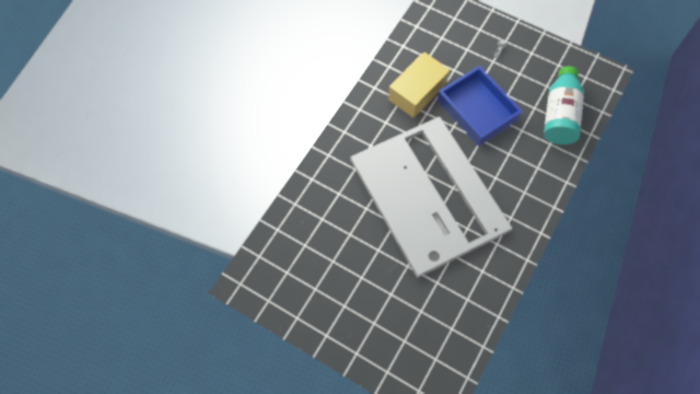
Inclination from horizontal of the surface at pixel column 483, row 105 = 0°
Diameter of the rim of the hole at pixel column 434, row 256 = 17mm
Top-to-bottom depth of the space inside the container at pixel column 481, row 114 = 23mm
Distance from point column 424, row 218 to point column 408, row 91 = 208mm
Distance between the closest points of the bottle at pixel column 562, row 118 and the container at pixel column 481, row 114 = 38mm
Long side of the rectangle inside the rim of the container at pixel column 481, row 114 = 97mm
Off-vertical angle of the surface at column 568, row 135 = 0°
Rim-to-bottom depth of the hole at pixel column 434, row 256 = 11mm
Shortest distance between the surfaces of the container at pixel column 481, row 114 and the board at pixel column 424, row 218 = 21mm
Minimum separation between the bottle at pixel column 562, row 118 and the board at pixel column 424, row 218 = 125mm
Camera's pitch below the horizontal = 66°
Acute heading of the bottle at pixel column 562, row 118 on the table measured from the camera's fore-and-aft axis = 14°
